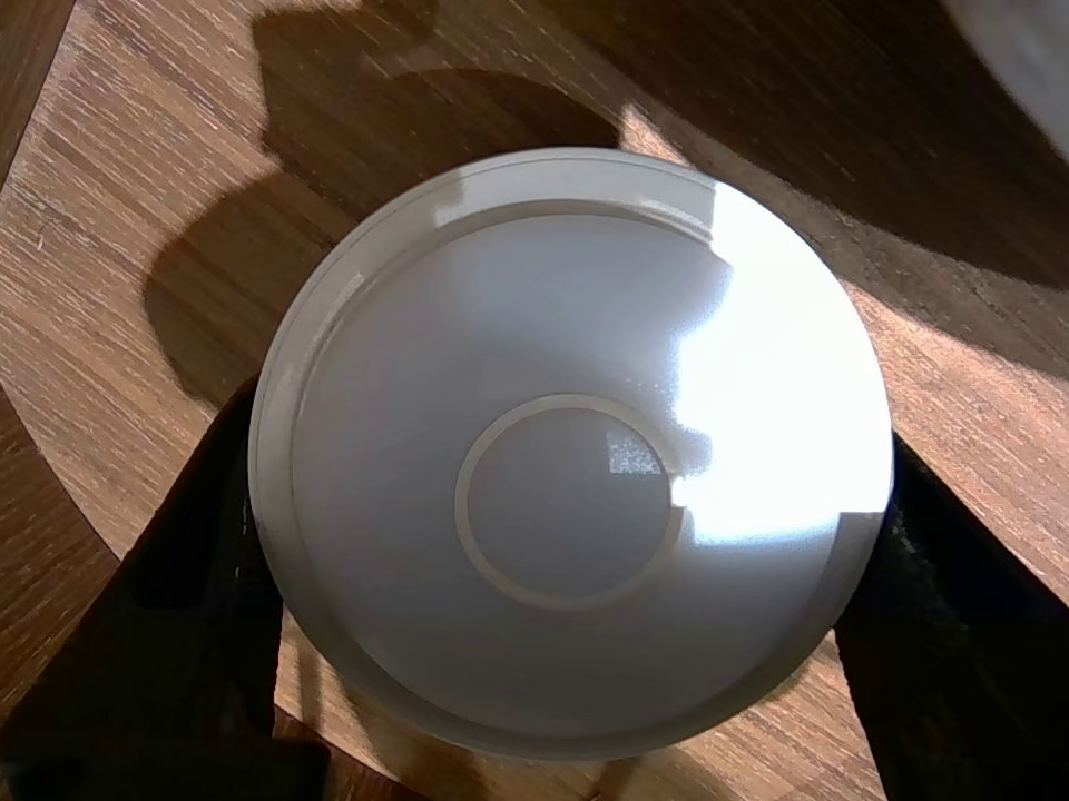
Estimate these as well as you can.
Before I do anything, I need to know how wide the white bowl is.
0.068 m.
